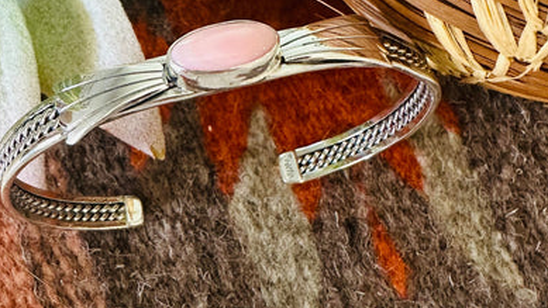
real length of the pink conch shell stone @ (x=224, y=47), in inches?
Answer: roughly 0.6 in
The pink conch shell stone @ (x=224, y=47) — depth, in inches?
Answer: roughly 7.6 in
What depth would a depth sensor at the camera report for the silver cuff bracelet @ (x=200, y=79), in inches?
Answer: roughly 7.6 in
